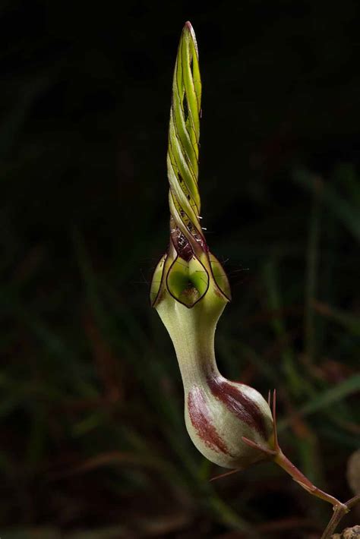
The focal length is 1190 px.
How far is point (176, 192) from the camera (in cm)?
13.1
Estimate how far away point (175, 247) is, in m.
0.139
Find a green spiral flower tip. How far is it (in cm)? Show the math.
Location: (184, 193)
Edges: (187, 22), (189, 307)
Size in the image = √((189 − 187)² + (307 − 22)²) = 285 px
Physical size ≈ 3.2 cm
Distance from the camera = focal length × physical size / size in the image = 1190 × 3.2 / 285 = 13.4 cm
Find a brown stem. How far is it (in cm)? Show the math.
Location: (306, 481)
Edges: (275, 457), (347, 512)
Size in the image = √((347 − 275)² + (512 − 457)²) = 91 px
Physical size ≈ 1.0 cm
Distance from the camera = focal length × physical size / size in the image = 1190 × 1.0 / 91 = 13.1 cm
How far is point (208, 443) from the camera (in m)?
0.134
